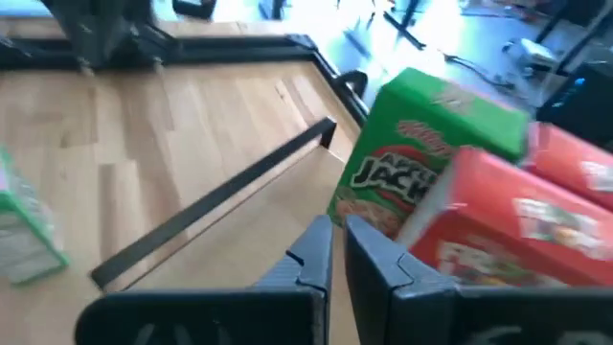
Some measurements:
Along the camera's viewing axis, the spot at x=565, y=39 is 126.2 inches out.
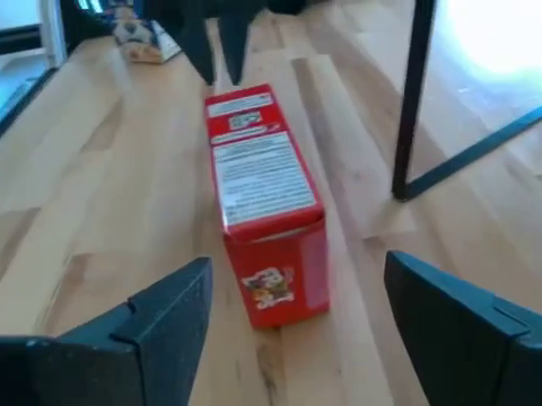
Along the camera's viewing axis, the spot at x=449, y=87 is 13.1 inches out.
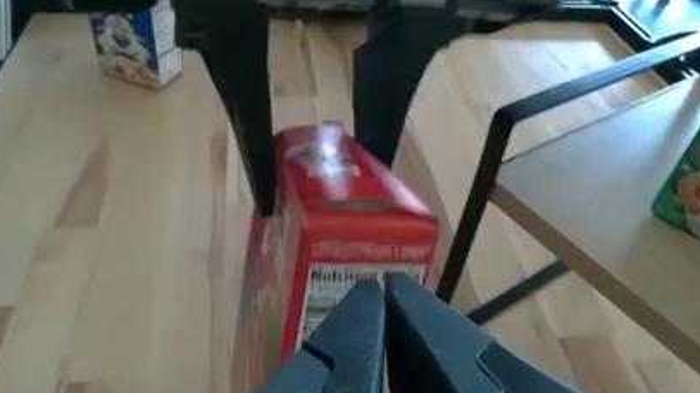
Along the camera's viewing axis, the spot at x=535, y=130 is 21.9 inches out.
